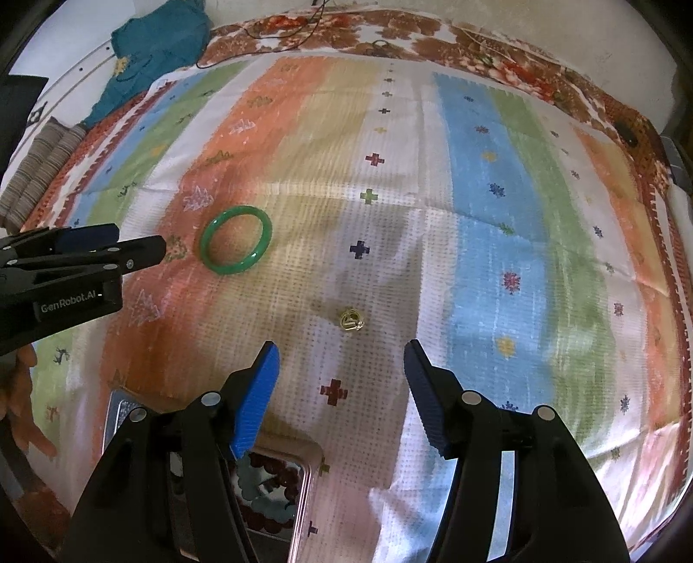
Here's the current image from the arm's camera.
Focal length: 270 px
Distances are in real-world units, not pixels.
[request] Report the point-to-point distance between the spot at 436,88 and the spot at 303,327. Round it.
[reply] The distance of the spot at 436,88 from the spot at 303,327 is about 17 inches.
[request] Going by depth from the camera, is the jewelry box at 277,485 the nearer one relative to the spot at 436,88? (yes/no)
[reply] Yes
[request] Between the spot at 218,185 and the spot at 201,312, which is at greater depth?
[reply] Checking the spot at 218,185 against the spot at 201,312, the farther from the camera turns out to be the spot at 218,185.
[request] Can you tell how far the spot at 303,327 is from the camera? Round it.
[reply] The camera sees the spot at 303,327 at a depth of 8 inches.
[request] Looking at this photo, what's the depth of the spot at 261,365? Round it.
[reply] The z-distance from the camera to the spot at 261,365 is 4 inches.
